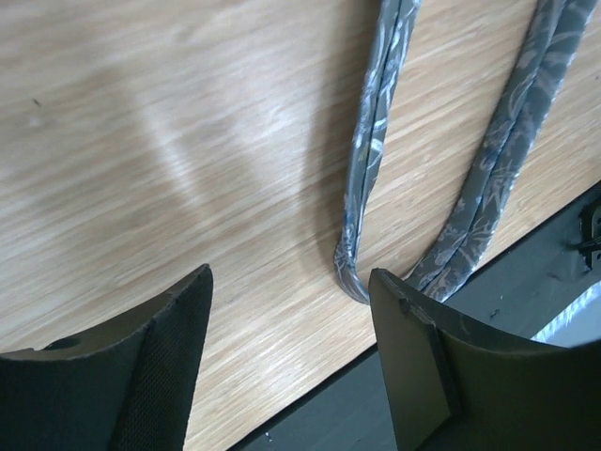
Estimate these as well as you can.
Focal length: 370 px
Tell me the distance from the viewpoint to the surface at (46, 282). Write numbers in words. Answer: sixteen centimetres
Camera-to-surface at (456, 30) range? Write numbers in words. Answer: twenty-two centimetres
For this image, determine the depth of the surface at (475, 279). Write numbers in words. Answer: twenty-nine centimetres
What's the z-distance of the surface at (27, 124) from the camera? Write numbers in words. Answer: fourteen centimetres
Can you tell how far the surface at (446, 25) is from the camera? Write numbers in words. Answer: twenty-one centimetres
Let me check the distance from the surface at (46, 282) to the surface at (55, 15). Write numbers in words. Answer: eleven centimetres
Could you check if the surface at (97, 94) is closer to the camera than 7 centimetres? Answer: no
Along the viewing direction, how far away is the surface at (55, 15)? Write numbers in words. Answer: thirteen centimetres
